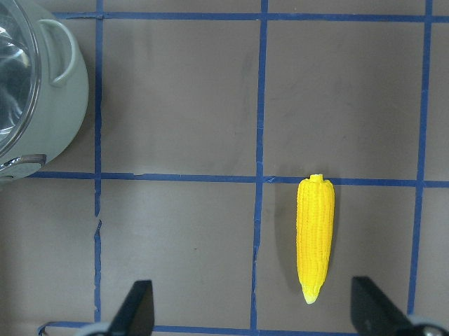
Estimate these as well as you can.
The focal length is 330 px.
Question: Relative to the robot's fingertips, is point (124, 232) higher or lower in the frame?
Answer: higher

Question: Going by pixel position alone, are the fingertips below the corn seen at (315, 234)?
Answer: yes

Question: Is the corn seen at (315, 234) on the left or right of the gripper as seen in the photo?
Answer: right

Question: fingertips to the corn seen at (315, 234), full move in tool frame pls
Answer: right: 108 mm, then down: 62 mm, then forward: 281 mm

